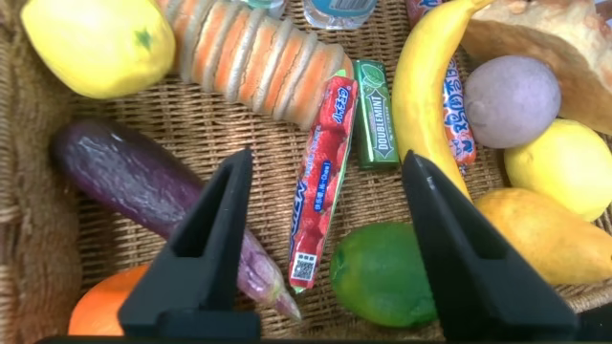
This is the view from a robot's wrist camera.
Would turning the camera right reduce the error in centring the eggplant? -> no
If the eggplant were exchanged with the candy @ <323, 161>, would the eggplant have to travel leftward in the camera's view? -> no
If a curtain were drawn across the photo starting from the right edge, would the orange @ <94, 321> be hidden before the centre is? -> no
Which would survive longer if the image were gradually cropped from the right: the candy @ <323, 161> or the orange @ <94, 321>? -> the orange
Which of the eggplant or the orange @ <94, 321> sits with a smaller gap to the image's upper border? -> the eggplant
